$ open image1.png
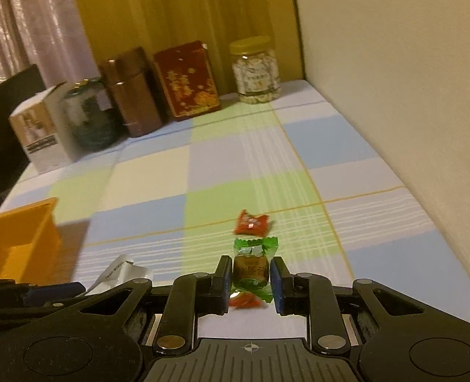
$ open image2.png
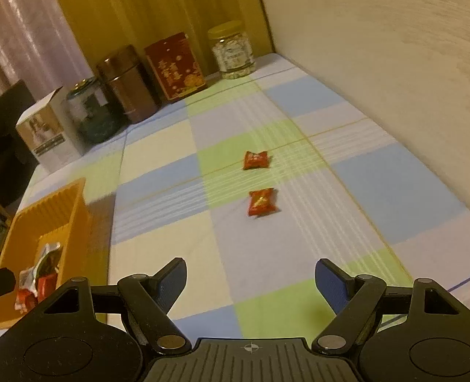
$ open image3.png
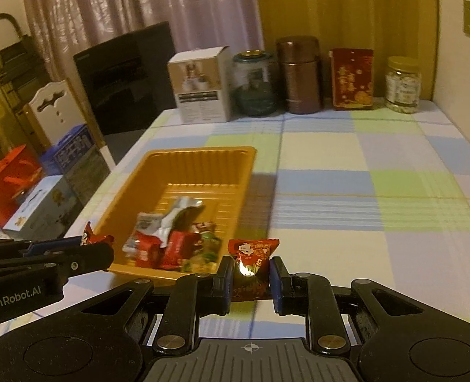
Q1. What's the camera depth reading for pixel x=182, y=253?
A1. Roughly 36.0cm

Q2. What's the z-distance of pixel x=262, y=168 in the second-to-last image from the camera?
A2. Roughly 40.2cm

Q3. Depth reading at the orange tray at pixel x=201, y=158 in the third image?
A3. Roughly 49.2cm

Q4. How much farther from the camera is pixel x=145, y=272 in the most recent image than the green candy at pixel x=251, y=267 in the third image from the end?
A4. 15.8cm

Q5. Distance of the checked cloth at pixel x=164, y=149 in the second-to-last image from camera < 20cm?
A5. No

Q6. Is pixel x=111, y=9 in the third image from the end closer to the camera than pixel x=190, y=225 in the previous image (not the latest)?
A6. No

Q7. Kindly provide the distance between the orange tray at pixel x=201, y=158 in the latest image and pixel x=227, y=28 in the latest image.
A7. Roughly 126.1cm

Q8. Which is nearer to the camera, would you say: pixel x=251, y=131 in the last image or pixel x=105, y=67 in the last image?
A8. Pixel x=251, y=131 in the last image

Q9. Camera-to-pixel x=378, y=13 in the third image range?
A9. Roughly 53.9cm

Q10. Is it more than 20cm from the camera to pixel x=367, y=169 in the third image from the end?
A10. Yes

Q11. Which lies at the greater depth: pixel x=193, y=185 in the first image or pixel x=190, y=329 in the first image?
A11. Pixel x=193, y=185 in the first image

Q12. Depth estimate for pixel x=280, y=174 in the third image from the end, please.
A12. Roughly 38.7cm

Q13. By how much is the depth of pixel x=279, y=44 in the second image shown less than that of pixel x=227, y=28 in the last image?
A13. 70.2cm

